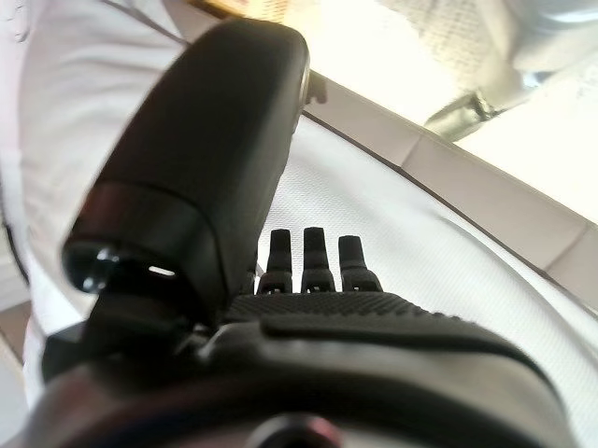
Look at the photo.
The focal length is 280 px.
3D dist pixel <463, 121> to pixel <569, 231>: 29 cm
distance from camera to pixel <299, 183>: 39 cm
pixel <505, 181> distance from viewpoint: 38 cm
